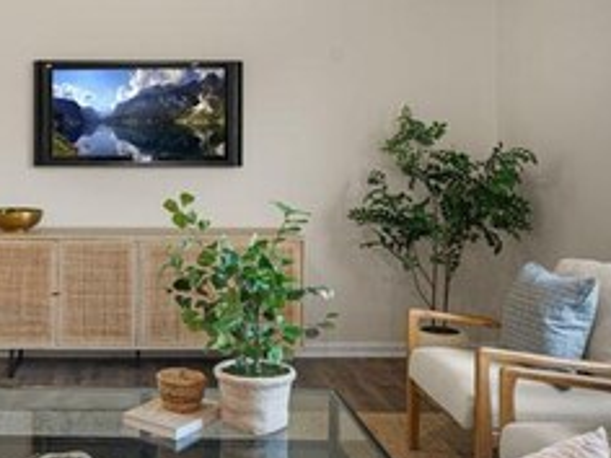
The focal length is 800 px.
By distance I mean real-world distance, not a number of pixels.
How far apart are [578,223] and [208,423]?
2524 mm

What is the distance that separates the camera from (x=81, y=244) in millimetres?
4364

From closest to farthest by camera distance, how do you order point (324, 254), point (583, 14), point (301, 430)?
point (301, 430) < point (583, 14) < point (324, 254)

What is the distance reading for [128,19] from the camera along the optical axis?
15.3 feet

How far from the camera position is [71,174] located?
15.4 ft

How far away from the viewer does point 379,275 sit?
516 centimetres

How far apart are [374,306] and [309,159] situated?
3.23ft

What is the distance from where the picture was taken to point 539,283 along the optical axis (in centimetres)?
342

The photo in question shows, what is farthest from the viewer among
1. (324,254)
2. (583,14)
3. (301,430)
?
(324,254)

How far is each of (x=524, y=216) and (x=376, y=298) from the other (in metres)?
1.04

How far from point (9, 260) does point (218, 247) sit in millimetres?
2257

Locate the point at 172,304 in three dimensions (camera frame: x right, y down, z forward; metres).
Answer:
(-0.76, 0.42, 4.48)

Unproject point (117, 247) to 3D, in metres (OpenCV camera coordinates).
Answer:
(-1.06, 0.11, 4.40)

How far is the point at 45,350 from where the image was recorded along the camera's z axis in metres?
4.54

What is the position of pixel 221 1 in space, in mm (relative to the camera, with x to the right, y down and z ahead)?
(-514, -1390, 4781)

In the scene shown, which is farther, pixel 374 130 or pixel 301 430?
pixel 374 130

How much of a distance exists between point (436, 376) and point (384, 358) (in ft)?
5.79

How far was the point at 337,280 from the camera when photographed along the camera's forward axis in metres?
5.11

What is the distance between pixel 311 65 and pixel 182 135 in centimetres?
90

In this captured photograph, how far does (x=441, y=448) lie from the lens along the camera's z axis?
3.71 m

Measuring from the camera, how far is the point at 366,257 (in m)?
5.13

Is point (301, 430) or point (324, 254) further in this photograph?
point (324, 254)
